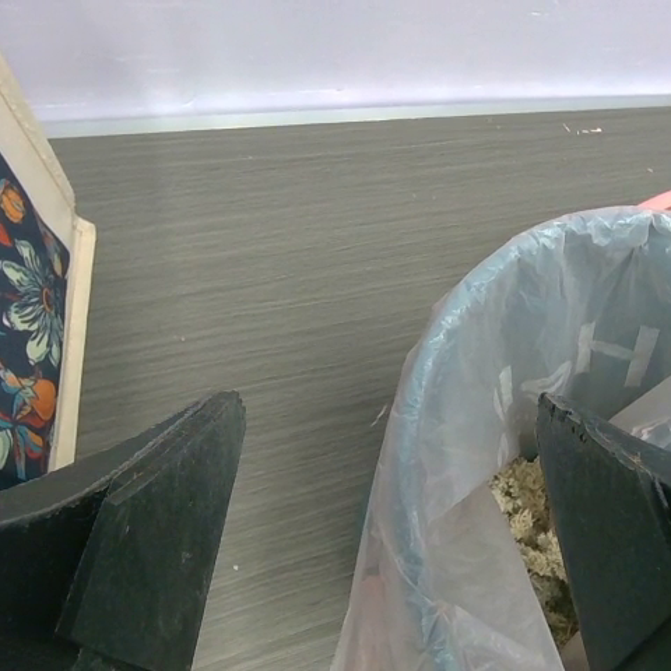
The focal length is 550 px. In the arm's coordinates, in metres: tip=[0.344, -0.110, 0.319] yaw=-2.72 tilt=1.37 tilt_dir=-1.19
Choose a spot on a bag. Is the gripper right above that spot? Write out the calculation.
Bag: at (605, 306)
Spot straight below the gripper: (311, 547)
Offset right in the image ≈ 0.124 m
Offset up in the image ≈ 0.089 m
Image right, in the arm's axes = (cos(yaw), sin(yaw)) = (cos(-2.72), sin(-2.72)) = (-0.912, -0.409)
Image up, in the arm's axes = (-sin(yaw), cos(yaw)) = (0.409, -0.912)
Move = offset right × image right + offset up × image up = 0.124 × (-0.912, -0.409) + 0.089 × (0.409, -0.912) = (-0.077, -0.132) m
New position = tip + move = (0.344, -0.110) + (-0.077, -0.132) = (0.267, -0.242) m
Length of the move = √((-0.077)² + (-0.132)²) = 0.153 m
Lined up (within 0.02 m)? 0.153 ≥ 0.02, so no
